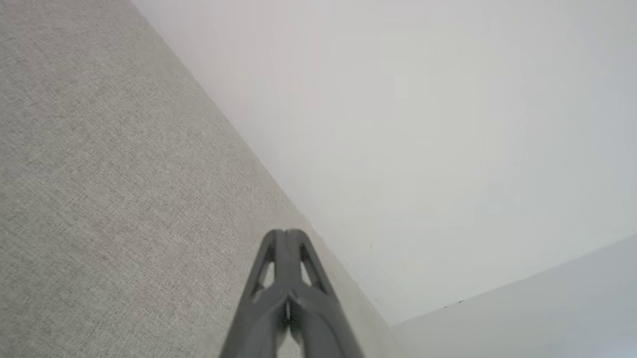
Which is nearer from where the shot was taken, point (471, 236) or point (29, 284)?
point (29, 284)

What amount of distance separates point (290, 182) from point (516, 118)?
40.1 cm

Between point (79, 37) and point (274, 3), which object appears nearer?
point (79, 37)

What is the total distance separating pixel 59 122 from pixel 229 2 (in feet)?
1.281

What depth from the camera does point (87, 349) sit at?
0.534 ft

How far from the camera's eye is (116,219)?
211 millimetres

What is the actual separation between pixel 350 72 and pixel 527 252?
0.544 meters

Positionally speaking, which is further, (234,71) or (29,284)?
(234,71)

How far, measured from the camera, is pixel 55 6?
0.872 feet

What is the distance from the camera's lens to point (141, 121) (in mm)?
281

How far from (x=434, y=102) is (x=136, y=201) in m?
0.508

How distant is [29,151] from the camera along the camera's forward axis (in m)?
0.184

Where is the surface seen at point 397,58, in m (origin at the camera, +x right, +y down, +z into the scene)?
(0.122, -0.189, 0.570)

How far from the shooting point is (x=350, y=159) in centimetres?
66.6

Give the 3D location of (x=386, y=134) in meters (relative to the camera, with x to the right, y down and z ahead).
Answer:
(0.116, -0.079, 0.639)

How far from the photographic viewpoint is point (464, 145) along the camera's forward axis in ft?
2.127

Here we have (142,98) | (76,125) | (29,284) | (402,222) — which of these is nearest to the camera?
(29,284)

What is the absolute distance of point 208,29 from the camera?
0.543 metres

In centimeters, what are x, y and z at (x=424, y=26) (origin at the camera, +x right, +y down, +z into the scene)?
(15.5, -22.7, 54.5)

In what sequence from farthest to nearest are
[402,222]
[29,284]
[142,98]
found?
[402,222]
[142,98]
[29,284]

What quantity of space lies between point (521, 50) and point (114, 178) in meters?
0.581

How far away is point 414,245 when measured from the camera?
2.541 feet

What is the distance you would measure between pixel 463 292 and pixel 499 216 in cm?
22.8
